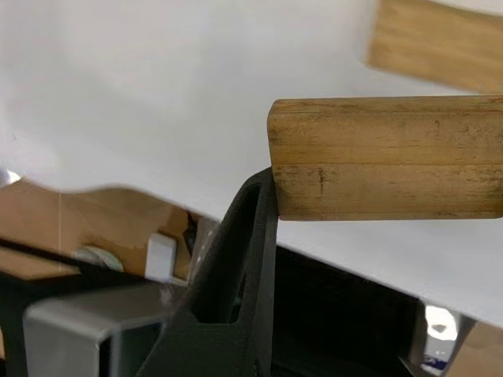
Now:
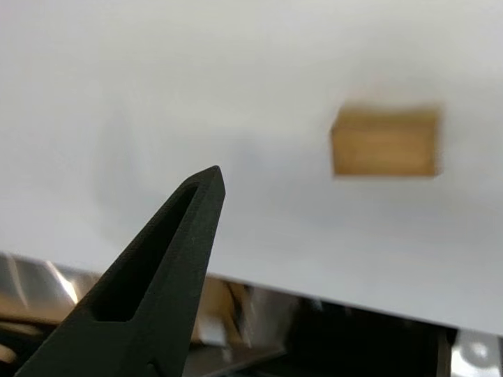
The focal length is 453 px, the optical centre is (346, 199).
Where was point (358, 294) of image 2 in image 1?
[347, 253]
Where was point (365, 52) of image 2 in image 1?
out of view
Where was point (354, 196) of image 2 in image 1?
hidden
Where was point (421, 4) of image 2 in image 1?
out of view
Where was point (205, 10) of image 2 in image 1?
out of view
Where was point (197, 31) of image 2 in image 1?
out of view
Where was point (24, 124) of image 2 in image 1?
out of view
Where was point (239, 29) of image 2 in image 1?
out of view
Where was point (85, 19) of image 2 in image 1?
out of view
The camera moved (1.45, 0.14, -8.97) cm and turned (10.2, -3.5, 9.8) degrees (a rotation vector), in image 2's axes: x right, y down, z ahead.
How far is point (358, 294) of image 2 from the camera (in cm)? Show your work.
Match in image 1: (347, 253)
Lens distortion: small
Corrected for the turn = (347, 253) rotated by (-10.2, 3.5, -9.8) degrees = (392, 334)
Shift in y = 334 - 294 = 40 px
Pixels from centre = 334 - 199 = 135 px
Depth = (focal length · move down - pixels from centre · move ahead) / shift = (453 · 0.14 - 135 · (-8.97)) / 40 = (63.42 - (-1210.95)) / 40 = 1274.37 / 40 = 31.9 cm
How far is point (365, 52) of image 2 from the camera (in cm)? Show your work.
Match in image 1: out of view, so can't triangulate
Estimated depth ≈ 27.3 cm
